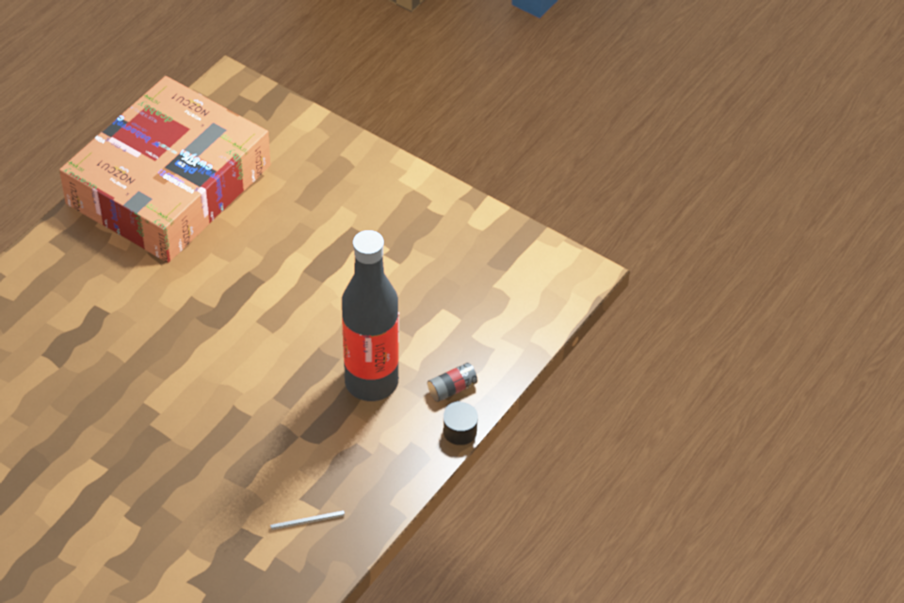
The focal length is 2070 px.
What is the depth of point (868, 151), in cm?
372.8
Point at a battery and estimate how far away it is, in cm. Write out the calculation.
Pixel: (452, 382)
Edges: (429, 392), (475, 371)
Size in the image = √((475 - 429)² + (392 - 371)²) = 51 px
Physical size ≈ 5.5 cm
Distance = focal length · physical size / size in the image = 2070 · 5.5 / 51 = 223.2 cm
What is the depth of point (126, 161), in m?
2.392
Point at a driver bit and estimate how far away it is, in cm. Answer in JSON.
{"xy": [307, 520], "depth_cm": 214.9}
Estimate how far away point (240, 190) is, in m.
2.438
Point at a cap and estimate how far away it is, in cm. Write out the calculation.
Pixel: (460, 423)
Edges: (460, 401), (460, 445)
Size in the image = 445 - 401 = 44 px
Physical size ≈ 4.6 cm
Distance = focal length · physical size / size in the image = 2070 · 4.6 / 44 = 216.4 cm
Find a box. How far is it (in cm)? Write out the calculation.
Pixel: (166, 168)
Edges: (104, 225), (226, 108)
Size in the image = √((226 - 104)² + (225 - 108)²) = 169 px
Physical size ≈ 20.2 cm
Distance = focal length · physical size / size in the image = 2070 · 20.2 / 169 = 247.4 cm
